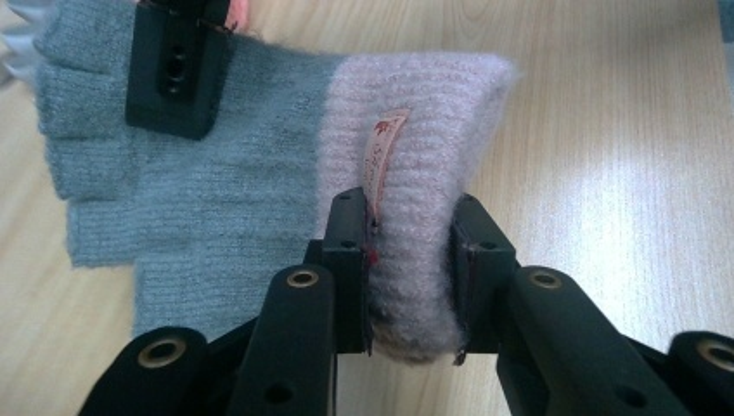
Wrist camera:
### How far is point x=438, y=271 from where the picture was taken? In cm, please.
8.8 centimeters

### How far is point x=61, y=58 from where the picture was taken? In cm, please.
11.6 centimeters

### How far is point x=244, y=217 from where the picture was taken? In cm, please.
12.0 centimeters

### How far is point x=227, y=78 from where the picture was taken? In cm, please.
11.5 centimeters

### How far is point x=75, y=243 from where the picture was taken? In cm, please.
13.6 centimeters

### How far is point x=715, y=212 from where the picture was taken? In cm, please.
15.9 centimeters

